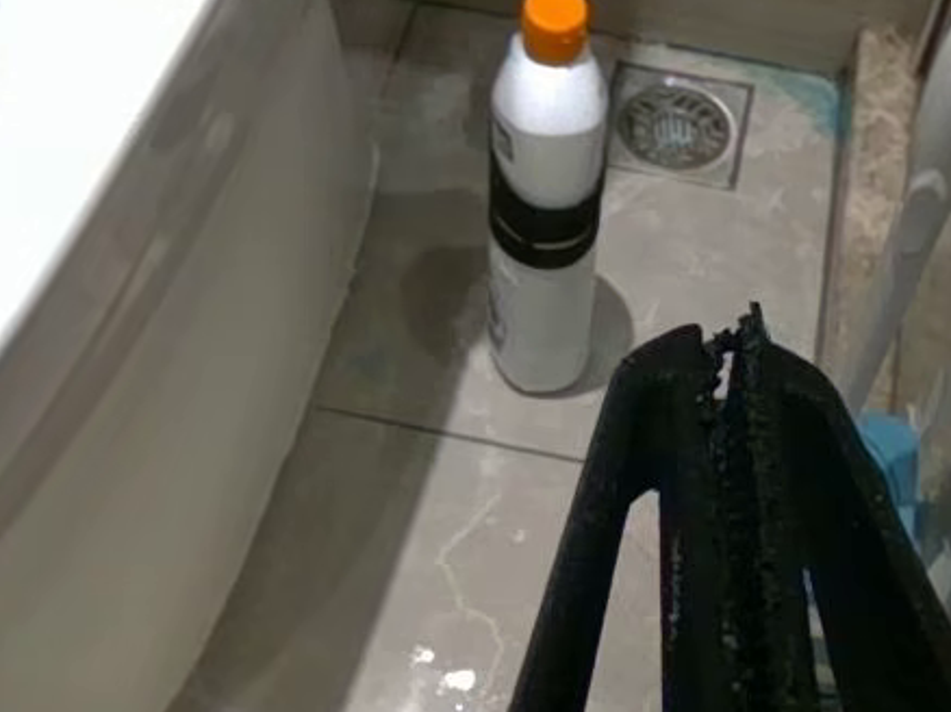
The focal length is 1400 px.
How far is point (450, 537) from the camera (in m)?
0.789
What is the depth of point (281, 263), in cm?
75.5
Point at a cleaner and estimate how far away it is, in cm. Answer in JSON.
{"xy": [546, 196], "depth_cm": 69.7}
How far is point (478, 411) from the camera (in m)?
0.829
